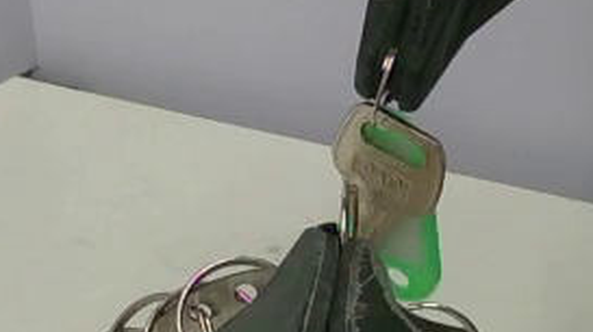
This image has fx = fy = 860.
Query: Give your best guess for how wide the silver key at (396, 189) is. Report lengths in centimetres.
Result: 2.0 centimetres
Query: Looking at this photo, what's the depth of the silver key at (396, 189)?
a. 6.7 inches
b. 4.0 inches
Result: a
